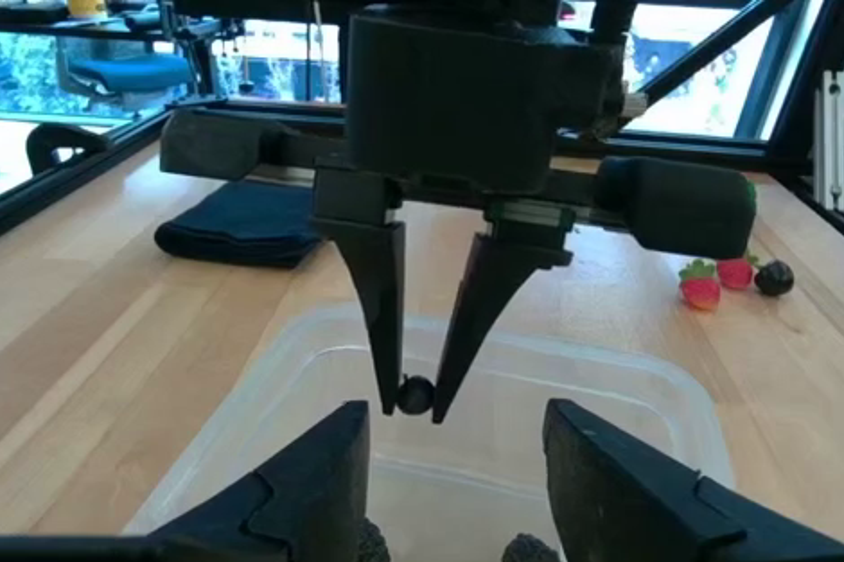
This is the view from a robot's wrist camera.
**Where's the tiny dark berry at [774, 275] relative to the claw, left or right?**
right

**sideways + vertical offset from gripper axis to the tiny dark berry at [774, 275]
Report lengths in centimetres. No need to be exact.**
27 centimetres to the right / 6 centimetres down

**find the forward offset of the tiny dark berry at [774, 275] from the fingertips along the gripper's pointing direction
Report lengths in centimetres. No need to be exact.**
33 centimetres

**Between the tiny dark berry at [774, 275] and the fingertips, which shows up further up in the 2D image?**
the tiny dark berry at [774, 275]

